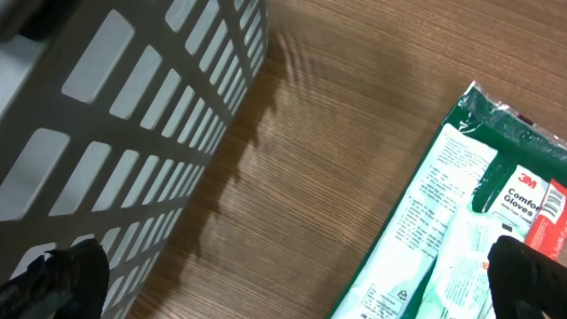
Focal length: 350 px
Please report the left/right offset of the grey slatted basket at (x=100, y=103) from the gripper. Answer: 7 cm to the left.
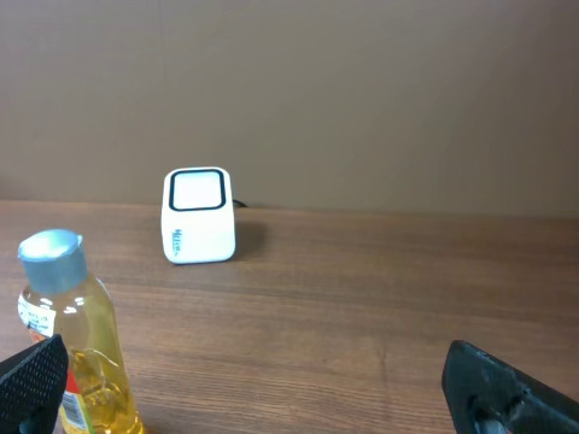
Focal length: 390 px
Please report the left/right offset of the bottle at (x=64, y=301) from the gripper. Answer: 10 cm to the left.
